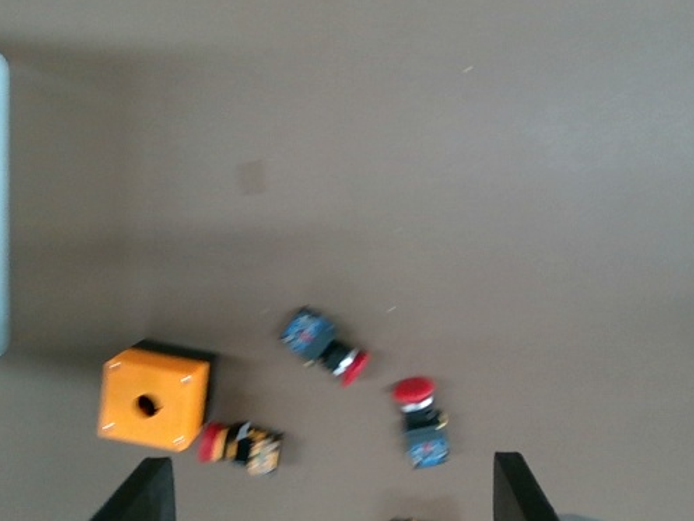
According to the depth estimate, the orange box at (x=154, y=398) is 48.6 centimeters from the camera.
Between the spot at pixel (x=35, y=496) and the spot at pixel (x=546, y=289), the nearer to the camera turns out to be the spot at pixel (x=546, y=289).
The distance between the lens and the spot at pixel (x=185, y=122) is 50.0 centimeters.
